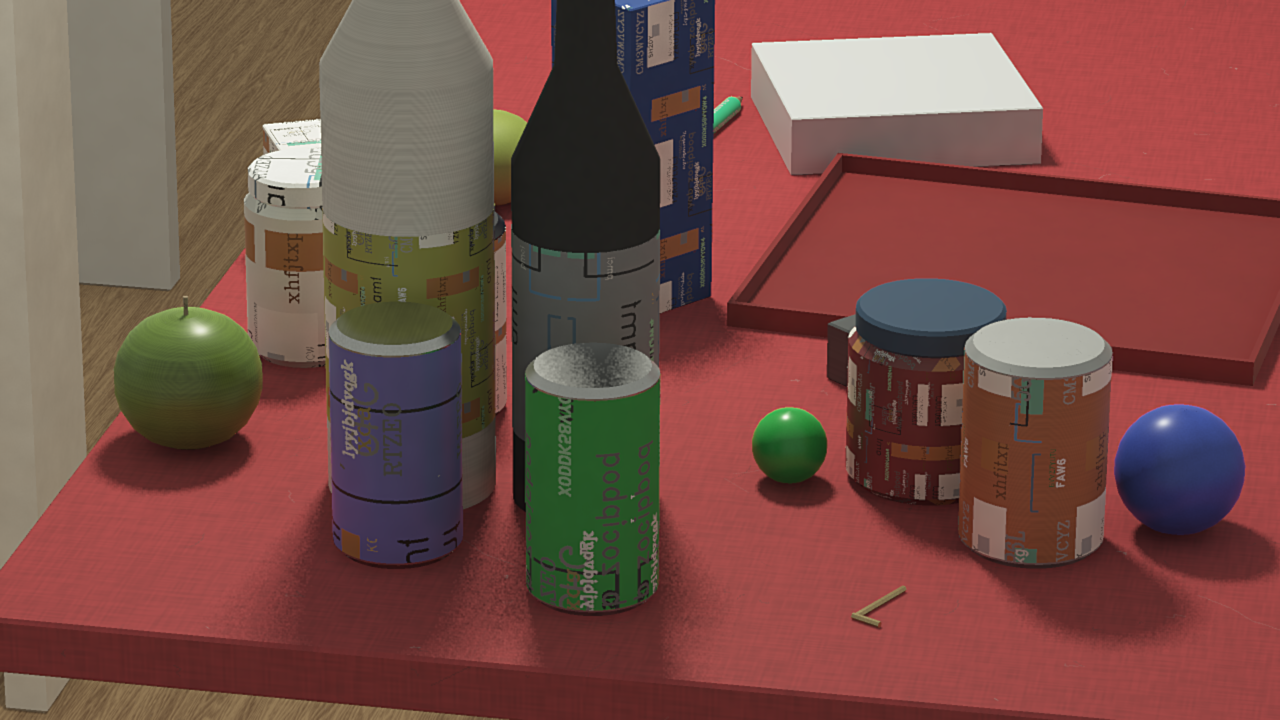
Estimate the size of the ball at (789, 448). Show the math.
Physical span ≈ 3.9 cm
Edges: (789, 408), (789, 482)
Span in the image = 482 − 408 = 74 px
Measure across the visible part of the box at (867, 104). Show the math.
Physical span ≈ 18.2 cm
Edges: (757, 109), (1035, 98)
Span in the image = √((1035 − 757)² + (109 − 98)²) = 278 px
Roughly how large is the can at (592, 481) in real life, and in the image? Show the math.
Physical span ≈ 13.4 cm
Edges: (592, 343), (592, 615)
Span in the image = 615 − 343 = 272 px
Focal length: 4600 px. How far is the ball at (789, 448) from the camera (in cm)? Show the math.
Depth = focal length × physical span / span in the image = 4600 × 3.9 / 74 = 242.4 cm
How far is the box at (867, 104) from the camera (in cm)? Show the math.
Depth = focal length × physical span / span in the image = 4600 × 18.2 / 278 = 301.2 cm
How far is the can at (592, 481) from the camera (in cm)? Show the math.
Depth = focal length × physical span / span in the image = 4600 × 13.4 / 272 = 226.6 cm
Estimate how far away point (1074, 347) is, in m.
2.306
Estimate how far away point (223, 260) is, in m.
5.025
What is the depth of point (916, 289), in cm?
241.0
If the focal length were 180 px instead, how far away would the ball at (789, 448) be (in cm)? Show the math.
Depth = focal length × physical span / span in the image = 180 × 3.9 / 74 = 9.5 cm
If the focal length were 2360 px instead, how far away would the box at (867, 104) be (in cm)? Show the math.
Depth = focal length × physical span / span in the image = 2360 × 18.2 / 278 = 154.5 cm
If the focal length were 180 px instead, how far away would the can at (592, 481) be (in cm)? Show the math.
Depth = focal length × physical span / span in the image = 180 × 13.4 / 272 = 8.9 cm
